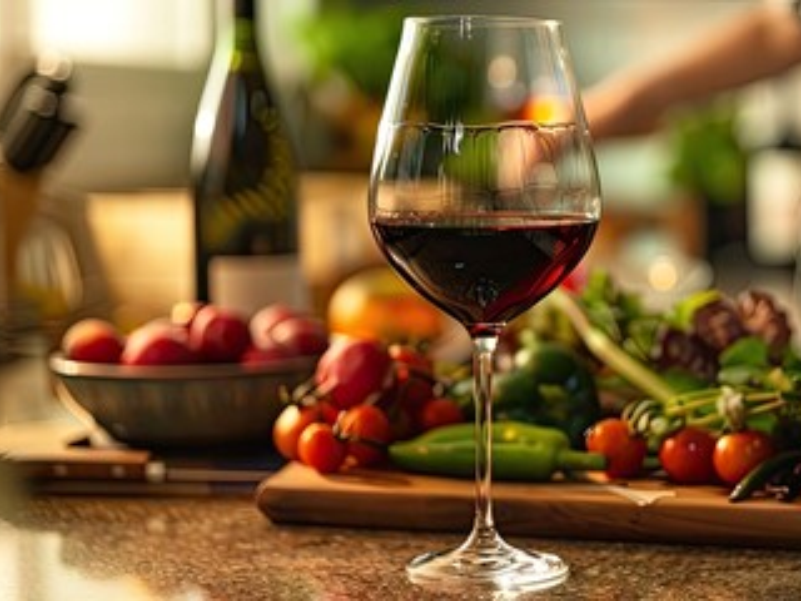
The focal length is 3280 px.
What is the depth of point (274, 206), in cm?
260.8
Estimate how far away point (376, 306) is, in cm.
274.2
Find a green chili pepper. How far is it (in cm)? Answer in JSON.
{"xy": [496, 434], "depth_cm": 194.3}
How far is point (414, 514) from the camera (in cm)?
188.7
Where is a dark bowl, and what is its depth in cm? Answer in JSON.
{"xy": [181, 399], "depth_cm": 203.9}
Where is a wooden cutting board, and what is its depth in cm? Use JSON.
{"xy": [576, 509], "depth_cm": 186.8}
